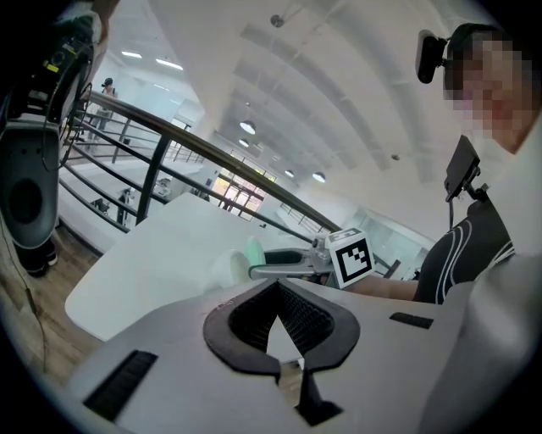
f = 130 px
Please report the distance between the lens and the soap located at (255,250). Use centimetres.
I'd say 20.5 centimetres.
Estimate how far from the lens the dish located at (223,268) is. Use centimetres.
It's 21.2 centimetres away.
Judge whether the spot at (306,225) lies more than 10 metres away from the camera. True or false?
false
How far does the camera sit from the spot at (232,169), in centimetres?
67.1 centimetres.
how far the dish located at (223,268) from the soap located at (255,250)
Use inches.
Just about 2.8 inches.
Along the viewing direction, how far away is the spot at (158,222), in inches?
10.6 inches.
